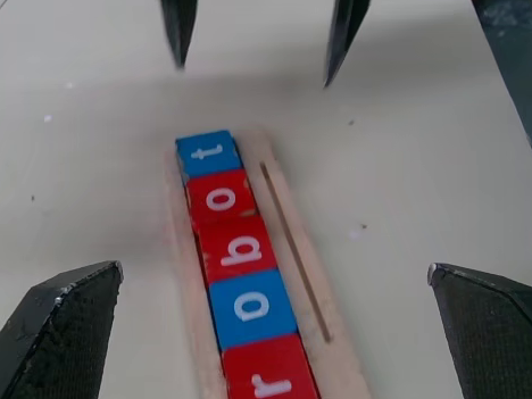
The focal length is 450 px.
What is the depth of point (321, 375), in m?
0.16
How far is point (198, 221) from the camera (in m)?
0.20
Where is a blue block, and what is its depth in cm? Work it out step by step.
Pixel: (251, 307)
Edges: (213, 317), (287, 299)
Apparent size = √((287 - 213)² + (317 - 299)²) = 76 px
Actual size ≈ 3.0 cm
Distance from the camera = focal length × actual size / apparent size = 450 × 3.0 / 76 = 17.8 cm
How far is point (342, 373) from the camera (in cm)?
16.5
